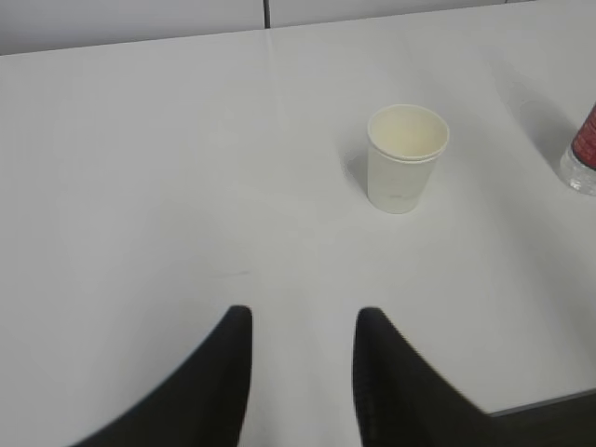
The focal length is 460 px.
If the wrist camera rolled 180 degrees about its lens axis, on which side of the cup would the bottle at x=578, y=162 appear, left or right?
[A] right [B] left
B
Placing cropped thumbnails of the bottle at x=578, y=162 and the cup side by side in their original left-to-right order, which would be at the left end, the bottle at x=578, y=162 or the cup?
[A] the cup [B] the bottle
A
